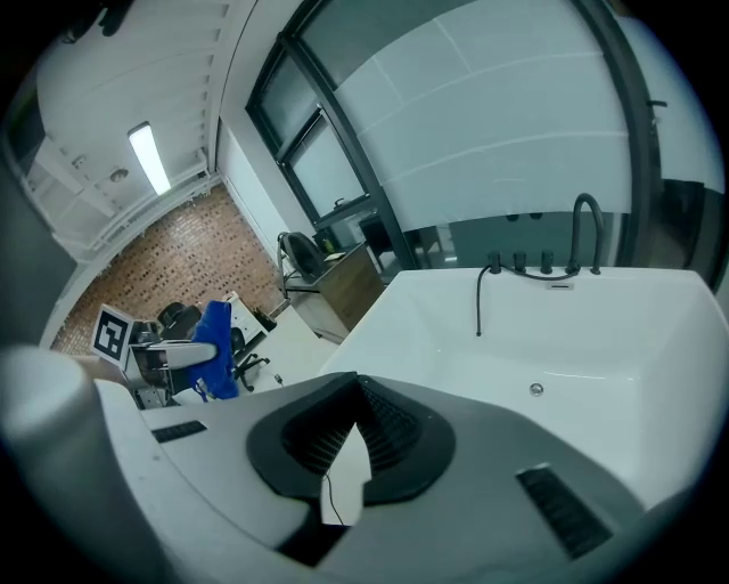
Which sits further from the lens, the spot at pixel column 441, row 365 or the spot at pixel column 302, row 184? The spot at pixel column 302, row 184
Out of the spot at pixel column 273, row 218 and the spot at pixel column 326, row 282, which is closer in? The spot at pixel column 326, row 282
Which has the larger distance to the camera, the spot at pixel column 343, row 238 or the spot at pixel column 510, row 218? The spot at pixel column 343, row 238
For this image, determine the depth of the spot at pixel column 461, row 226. 1.051 metres
